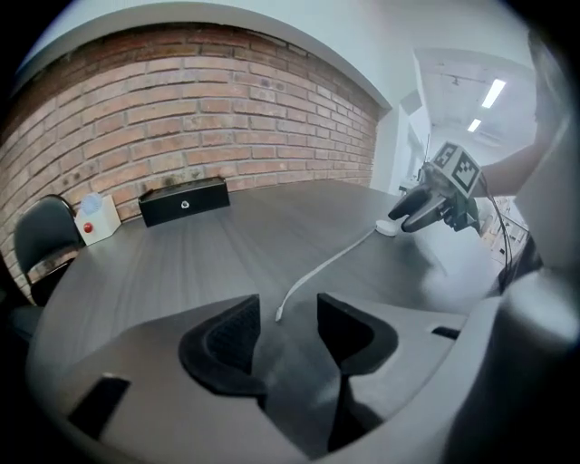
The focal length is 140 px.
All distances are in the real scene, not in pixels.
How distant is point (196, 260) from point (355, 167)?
1181mm

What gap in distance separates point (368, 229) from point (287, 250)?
0.611 ft

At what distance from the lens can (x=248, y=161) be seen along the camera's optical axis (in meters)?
0.504

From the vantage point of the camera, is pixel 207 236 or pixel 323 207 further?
pixel 323 207

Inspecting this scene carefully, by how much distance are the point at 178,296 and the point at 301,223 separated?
9.66 inches

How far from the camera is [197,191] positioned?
12.48 inches

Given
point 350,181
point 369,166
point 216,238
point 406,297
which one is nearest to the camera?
point 406,297

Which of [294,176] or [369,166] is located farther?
[369,166]

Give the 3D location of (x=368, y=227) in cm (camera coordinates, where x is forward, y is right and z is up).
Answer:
(28.1, 17.8, 0.8)

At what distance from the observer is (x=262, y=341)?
0.099 meters

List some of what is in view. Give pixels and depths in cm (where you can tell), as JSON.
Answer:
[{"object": "black chair", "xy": [44, 240]}, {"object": "tape", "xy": [386, 228], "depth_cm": 25.2}, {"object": "black box", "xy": [184, 200], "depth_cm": 30.5}, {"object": "red button", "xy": [88, 228]}]

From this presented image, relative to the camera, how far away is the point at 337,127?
2.297ft

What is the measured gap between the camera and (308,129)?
59.7cm

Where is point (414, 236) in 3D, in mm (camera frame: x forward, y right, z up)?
(247, 286, -15)

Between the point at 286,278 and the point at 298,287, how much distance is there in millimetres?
19

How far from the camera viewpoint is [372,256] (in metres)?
0.195

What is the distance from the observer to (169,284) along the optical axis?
139 mm

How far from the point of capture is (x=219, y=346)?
0.048 m
